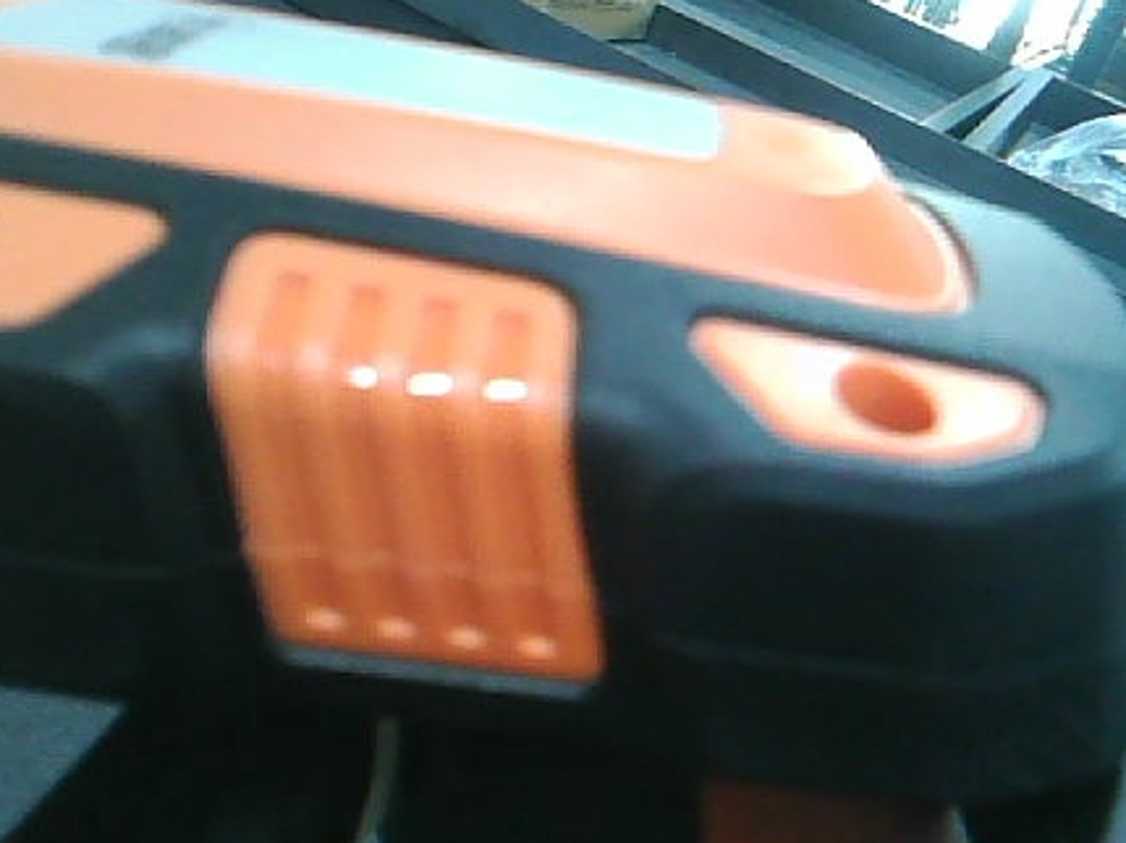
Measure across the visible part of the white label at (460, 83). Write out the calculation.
Physical size: about 4.9 cm
Endpoints: (5, 9), (721, 126)
Size in pixels = sqrt((721 - 5)^2 + (126 - 9)^2) = 725 px
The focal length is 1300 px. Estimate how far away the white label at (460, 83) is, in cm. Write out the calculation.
Distance = focal length * physical size / size in pixels = 1300 * 4.9 / 725 = 8.8 cm
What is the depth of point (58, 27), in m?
0.085
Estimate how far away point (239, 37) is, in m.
0.093
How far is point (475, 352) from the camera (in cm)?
6.7
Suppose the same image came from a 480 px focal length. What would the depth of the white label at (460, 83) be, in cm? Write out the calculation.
Distance = focal length * physical size / size in pixels = 480 * 4.9 / 725 = 3.2 cm
